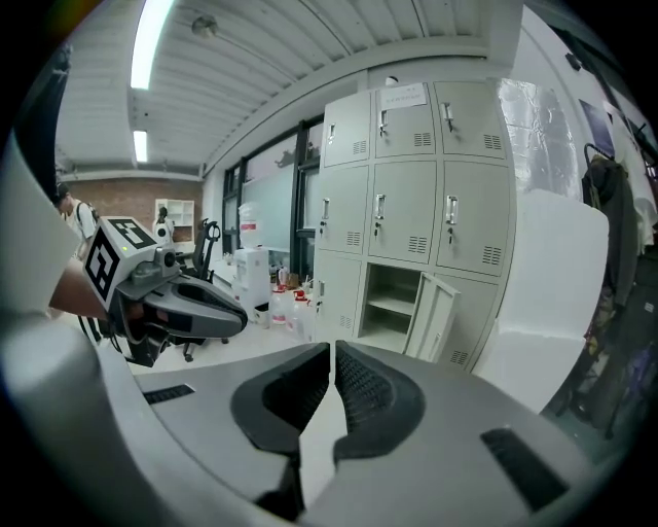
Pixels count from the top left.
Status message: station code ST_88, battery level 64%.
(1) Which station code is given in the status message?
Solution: The station code given is ST_88.
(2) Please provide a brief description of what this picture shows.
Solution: A wide-angle view from a gripper camera shows a bank of grey metal lockers with one lower door open, while another hand-held gripper device bearing black-and-white markers is visible on the left.
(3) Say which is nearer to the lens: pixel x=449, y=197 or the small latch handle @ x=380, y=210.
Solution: Pixel x=449, y=197
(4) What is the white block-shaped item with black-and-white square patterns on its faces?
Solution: It is a fiducial marker block mounted on a hand-held gripper device.
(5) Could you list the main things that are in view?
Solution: Lockers, gripper devices, a person, plastic jugs, windows, ceiling lights, hanging clothes
